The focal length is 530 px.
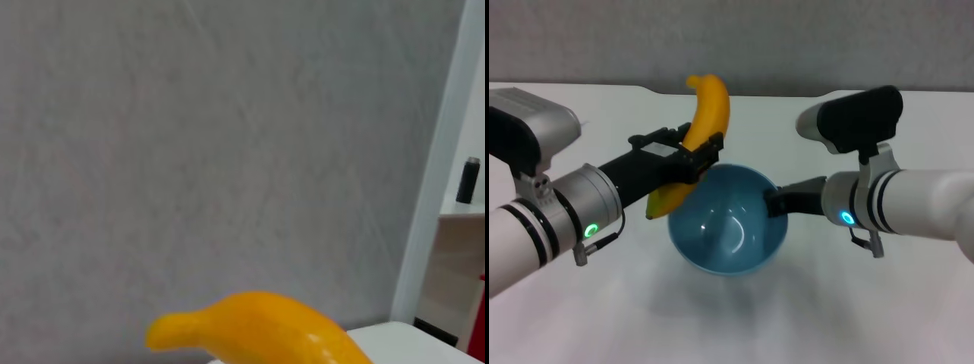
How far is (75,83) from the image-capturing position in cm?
46.9

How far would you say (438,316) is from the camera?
182.2 centimetres

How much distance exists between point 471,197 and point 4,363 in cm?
170.6

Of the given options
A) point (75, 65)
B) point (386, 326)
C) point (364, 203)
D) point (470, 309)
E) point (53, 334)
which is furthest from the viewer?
point (470, 309)

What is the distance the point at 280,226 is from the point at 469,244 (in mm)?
1302

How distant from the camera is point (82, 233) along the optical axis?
50.7cm

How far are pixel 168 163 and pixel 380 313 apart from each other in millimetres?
477

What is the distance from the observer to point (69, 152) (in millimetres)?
481

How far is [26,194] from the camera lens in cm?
46.7

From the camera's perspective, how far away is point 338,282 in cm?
76.3

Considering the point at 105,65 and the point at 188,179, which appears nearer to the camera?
the point at 105,65

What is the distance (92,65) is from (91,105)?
35 millimetres

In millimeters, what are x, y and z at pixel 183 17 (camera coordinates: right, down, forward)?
(-56, -157, 514)

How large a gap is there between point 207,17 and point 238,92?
84 mm

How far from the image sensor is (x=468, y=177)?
6.079 ft

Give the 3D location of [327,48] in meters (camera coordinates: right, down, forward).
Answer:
(0.098, -0.156, 0.632)

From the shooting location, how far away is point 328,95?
65.2 centimetres

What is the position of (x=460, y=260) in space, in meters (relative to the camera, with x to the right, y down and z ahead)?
(0.709, 0.256, 1.763)

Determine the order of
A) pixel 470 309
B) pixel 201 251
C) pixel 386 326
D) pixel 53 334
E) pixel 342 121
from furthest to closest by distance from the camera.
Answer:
pixel 470 309 > pixel 386 326 > pixel 342 121 > pixel 201 251 > pixel 53 334

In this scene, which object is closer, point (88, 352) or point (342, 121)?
point (88, 352)

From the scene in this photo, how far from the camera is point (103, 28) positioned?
1.548 feet
